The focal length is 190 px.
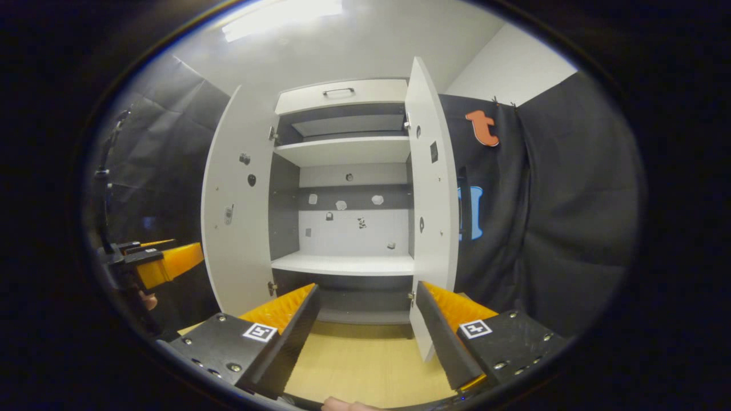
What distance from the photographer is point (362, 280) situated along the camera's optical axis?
800mm

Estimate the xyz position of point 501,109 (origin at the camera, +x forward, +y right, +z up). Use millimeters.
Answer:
(777, 900, 759)

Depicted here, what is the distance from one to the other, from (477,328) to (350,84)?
76.5 centimetres

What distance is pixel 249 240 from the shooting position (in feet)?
1.414

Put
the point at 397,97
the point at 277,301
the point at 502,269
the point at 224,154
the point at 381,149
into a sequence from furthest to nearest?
the point at 502,269, the point at 381,149, the point at 397,97, the point at 224,154, the point at 277,301

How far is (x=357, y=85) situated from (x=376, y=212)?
60.7cm

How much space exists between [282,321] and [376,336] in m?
0.629

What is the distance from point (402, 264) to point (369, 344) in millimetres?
355

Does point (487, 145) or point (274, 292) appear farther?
point (487, 145)

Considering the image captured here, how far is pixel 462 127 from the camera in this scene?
0.835 metres

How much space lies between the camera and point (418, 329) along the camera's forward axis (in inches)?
14.24

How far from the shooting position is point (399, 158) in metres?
0.722

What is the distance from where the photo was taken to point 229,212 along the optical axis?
1.167 ft

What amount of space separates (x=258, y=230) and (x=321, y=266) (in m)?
0.236

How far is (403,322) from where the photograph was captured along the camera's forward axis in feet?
1.618

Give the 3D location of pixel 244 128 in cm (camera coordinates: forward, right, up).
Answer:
(37.8, -34.2, 25.8)

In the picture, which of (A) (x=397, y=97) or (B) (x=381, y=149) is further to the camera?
(B) (x=381, y=149)

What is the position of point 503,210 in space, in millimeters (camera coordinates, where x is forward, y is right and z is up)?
(783, 739, -3)

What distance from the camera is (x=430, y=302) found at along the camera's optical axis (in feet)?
0.370

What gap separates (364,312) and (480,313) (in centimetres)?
60.4

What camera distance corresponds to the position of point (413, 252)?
2.073 feet

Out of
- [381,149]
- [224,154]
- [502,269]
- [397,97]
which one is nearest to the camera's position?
[224,154]
